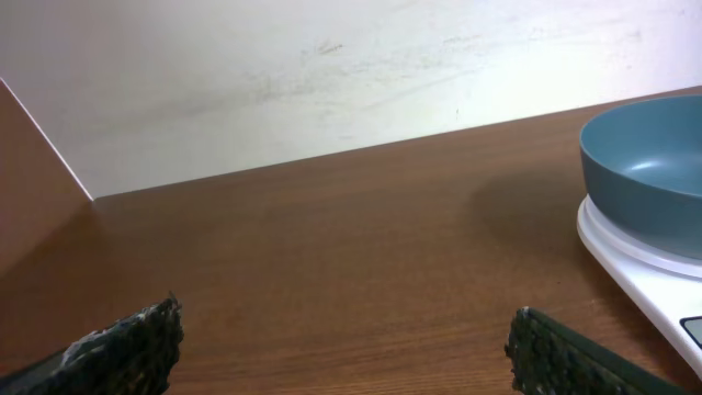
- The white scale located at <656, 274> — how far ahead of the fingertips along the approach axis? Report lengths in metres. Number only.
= 0.134
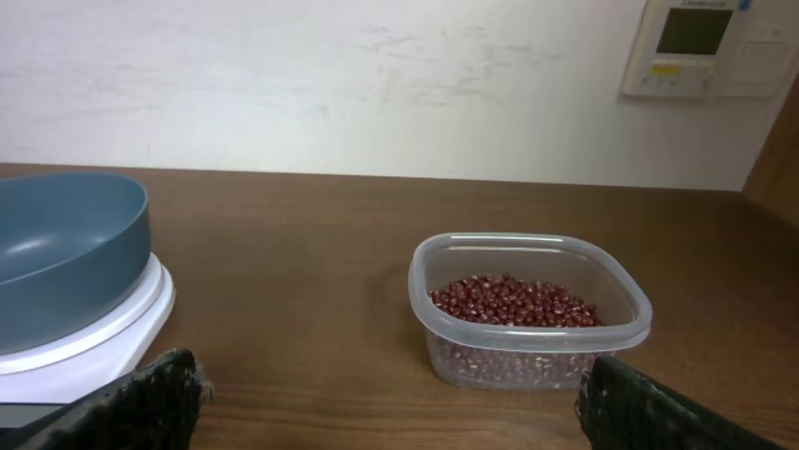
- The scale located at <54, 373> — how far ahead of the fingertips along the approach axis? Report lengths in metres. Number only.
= 0.125
